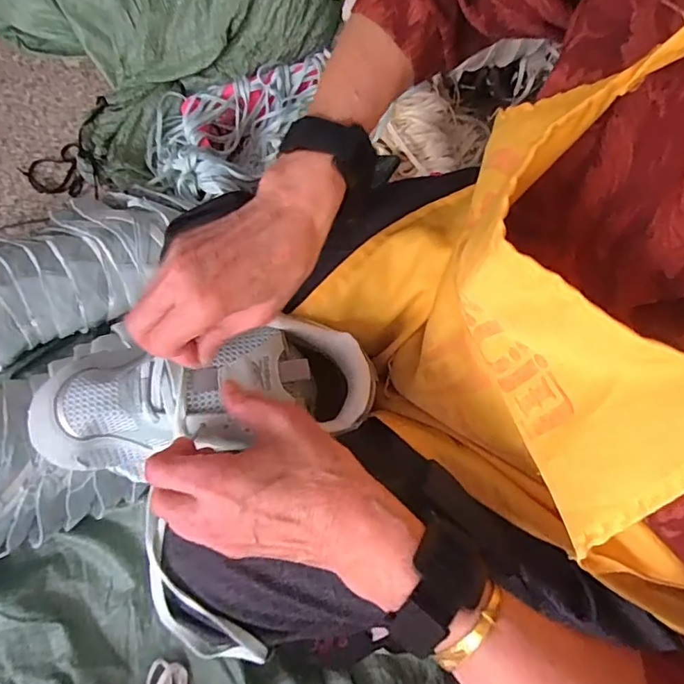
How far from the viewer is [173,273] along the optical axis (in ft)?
0.97

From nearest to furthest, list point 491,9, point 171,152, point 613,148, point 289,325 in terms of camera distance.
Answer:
point 613,148 < point 491,9 < point 289,325 < point 171,152

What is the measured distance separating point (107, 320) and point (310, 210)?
54.1cm

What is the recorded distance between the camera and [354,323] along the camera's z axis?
0.42 m

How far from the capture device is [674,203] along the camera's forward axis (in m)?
0.21

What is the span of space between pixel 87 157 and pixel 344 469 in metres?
0.79

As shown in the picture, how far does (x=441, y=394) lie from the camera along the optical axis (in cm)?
37.2

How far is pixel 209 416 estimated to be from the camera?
1.186 feet

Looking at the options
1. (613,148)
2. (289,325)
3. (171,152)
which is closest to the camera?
(613,148)

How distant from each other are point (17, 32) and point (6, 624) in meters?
0.94

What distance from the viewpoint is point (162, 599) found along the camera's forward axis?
1.209ft

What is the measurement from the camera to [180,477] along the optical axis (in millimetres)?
299

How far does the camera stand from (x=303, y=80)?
0.76m

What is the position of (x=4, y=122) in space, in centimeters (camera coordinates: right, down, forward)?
(-61.8, -40.4, 83.9)

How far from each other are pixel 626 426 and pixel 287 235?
202 mm

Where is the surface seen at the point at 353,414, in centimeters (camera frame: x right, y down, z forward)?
(0.7, 4.9, 39.1)

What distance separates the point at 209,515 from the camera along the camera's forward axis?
291 millimetres

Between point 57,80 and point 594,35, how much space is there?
3.168ft

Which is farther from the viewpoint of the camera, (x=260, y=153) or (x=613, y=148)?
(x=260, y=153)

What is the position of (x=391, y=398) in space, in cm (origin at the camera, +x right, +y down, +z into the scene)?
(3.9, 4.0, 42.9)

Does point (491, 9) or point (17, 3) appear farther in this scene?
point (17, 3)

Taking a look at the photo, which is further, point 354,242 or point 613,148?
point 354,242

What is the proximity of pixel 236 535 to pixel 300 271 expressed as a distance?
0.15 meters
